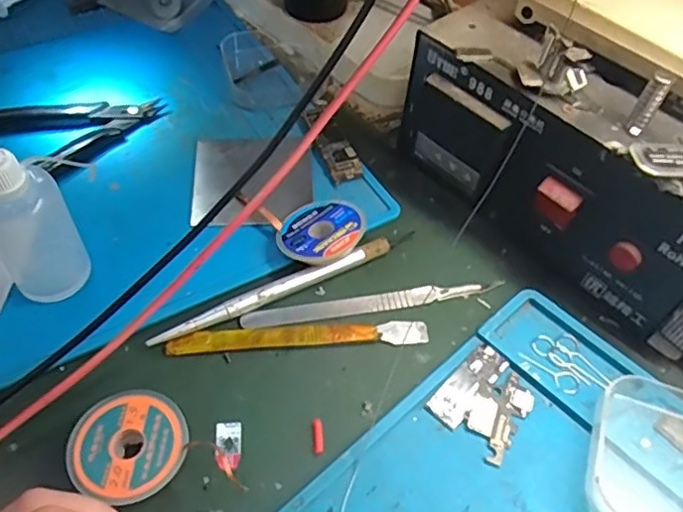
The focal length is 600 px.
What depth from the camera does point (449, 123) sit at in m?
0.295

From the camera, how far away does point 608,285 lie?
281 millimetres

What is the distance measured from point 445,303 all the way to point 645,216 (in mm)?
96

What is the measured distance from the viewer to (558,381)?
0.891 feet

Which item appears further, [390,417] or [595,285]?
[595,285]

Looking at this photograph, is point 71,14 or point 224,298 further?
point 71,14

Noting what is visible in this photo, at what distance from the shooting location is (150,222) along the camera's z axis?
33.1 centimetres

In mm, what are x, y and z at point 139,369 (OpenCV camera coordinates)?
(-91, 51, 266)

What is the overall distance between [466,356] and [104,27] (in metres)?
0.334

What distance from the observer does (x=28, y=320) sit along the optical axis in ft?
0.904

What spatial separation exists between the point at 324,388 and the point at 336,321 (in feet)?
0.111

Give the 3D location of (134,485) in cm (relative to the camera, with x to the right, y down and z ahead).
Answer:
(-7.9, 8.8, 22.5)

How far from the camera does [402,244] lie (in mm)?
318

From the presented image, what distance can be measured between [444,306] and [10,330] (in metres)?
0.208

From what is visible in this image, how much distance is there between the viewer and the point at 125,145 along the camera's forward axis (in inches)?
13.67

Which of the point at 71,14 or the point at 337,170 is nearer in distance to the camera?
the point at 337,170

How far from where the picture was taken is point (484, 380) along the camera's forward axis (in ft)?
0.883

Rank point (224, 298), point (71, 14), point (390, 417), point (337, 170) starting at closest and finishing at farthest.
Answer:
1. point (390, 417)
2. point (224, 298)
3. point (337, 170)
4. point (71, 14)

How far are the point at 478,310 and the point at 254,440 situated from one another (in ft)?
0.412

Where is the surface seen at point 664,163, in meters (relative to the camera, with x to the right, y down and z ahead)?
(0.121, -0.035, 0.232)

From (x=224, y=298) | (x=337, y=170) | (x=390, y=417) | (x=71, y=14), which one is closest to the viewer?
(x=390, y=417)

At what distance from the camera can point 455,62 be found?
0.911ft

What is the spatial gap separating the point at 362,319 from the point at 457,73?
0.404 feet
